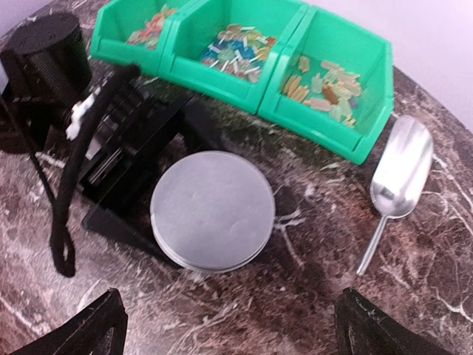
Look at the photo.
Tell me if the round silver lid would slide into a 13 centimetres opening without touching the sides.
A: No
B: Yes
B
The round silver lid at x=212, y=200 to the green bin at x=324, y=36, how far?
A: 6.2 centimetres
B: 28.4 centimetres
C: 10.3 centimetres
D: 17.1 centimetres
B
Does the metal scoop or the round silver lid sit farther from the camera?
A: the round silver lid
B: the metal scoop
B
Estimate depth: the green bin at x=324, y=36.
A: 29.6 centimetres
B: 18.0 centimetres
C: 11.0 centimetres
A
